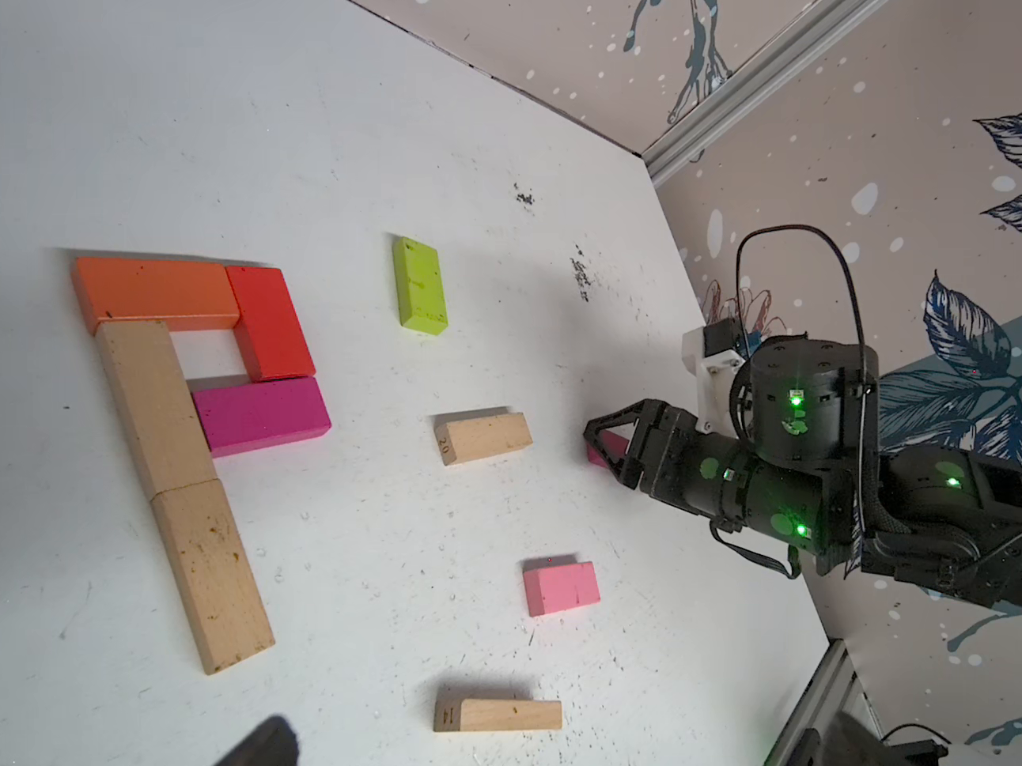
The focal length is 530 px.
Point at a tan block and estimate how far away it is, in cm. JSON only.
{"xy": [218, 589], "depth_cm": 22.9}
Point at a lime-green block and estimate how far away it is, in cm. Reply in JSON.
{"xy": [418, 276], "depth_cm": 37.6}
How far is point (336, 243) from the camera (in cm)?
35.2
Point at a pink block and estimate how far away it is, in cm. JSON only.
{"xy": [266, 414], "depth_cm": 26.7}
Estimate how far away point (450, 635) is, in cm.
31.8
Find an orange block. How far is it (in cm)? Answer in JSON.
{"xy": [128, 289], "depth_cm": 24.2}
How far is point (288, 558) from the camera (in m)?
0.267
